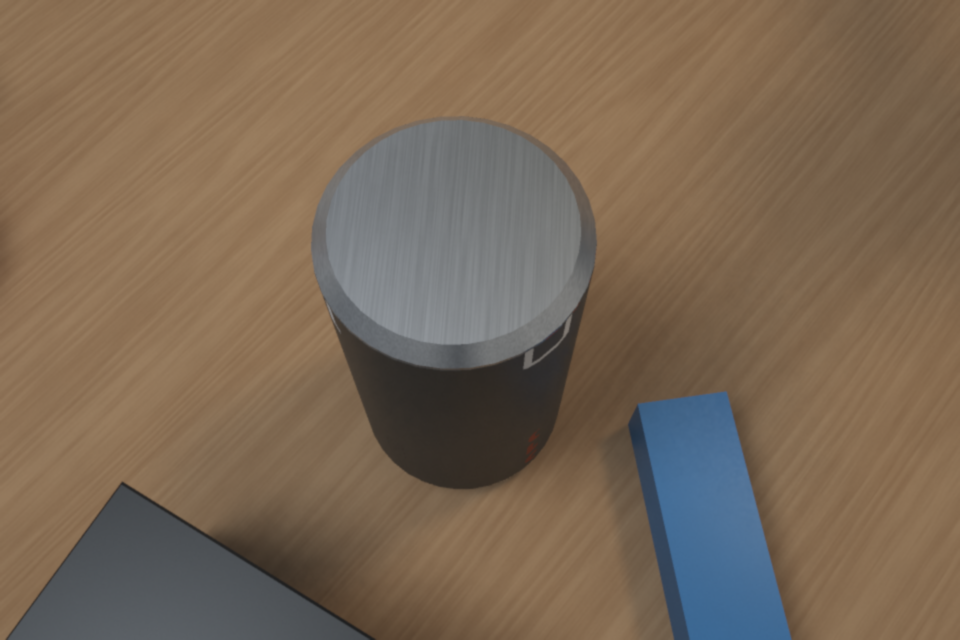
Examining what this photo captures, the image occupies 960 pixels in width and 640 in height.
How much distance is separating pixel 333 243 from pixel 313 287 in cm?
13.4

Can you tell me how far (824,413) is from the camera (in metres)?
0.323

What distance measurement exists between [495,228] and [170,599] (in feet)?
0.388

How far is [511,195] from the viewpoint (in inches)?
8.53

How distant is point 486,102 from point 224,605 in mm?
224

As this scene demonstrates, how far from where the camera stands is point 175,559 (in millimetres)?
230

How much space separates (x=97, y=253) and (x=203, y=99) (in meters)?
0.076

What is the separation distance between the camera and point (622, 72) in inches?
14.97

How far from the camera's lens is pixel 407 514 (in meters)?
0.310

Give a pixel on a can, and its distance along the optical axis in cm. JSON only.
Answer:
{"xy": [456, 292], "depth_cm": 20.7}

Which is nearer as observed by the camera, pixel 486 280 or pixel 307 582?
pixel 486 280

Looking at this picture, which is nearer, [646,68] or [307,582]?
[307,582]

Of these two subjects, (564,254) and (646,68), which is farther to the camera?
(646,68)

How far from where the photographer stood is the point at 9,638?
22.3 cm

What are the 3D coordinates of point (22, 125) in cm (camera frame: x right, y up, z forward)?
(-18.0, 7.7, 37.0)

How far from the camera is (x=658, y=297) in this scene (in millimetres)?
341

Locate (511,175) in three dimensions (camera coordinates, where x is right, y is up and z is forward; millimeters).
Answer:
(7, 34, 219)

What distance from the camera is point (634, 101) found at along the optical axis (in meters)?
0.375
